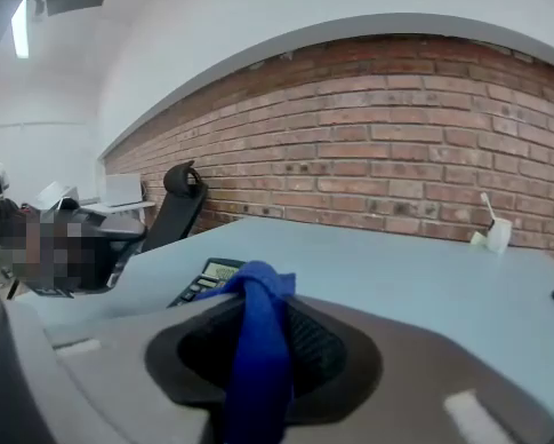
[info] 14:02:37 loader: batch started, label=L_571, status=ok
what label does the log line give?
L_571

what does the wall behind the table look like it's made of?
bricks with mortar

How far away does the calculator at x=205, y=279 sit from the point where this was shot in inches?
9.6

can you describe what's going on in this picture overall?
it's a wide-angle view across a pale blue tabletop in a room with an exposed wall under a white arch. the gripper in the foreground is holding a piece of cloth, with a calculator just behind it. there's a small white cup further back on the right, and a black chair and some other equipment on the left.

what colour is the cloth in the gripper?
it's a deep, bright blue.

